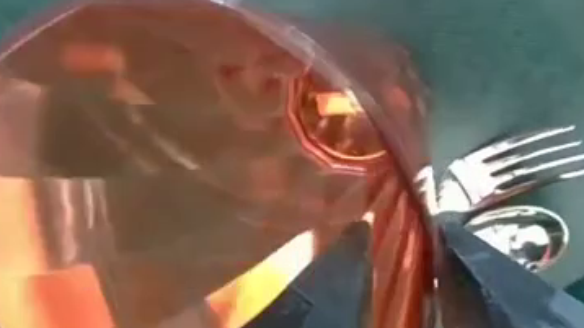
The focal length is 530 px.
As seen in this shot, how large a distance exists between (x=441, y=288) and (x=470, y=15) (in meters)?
0.158

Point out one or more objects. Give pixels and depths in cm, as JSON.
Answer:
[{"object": "small translucent red-brown tumbler cup", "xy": [172, 180], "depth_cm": 15.5}]

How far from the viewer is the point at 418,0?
225mm

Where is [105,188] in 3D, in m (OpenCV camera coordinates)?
(-0.048, 0.006, 0.147)

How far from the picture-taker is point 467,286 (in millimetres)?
81

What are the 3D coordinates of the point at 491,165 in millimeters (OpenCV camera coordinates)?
(88, 1, 224)

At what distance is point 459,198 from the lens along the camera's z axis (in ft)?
0.753

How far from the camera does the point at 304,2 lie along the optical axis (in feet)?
0.788

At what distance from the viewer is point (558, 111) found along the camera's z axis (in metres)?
0.215

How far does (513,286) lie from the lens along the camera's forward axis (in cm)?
7.2

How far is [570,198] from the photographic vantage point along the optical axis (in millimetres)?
219

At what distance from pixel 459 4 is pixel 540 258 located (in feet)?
0.386

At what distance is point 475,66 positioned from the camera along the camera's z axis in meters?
0.222

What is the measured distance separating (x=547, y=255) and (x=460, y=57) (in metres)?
0.095
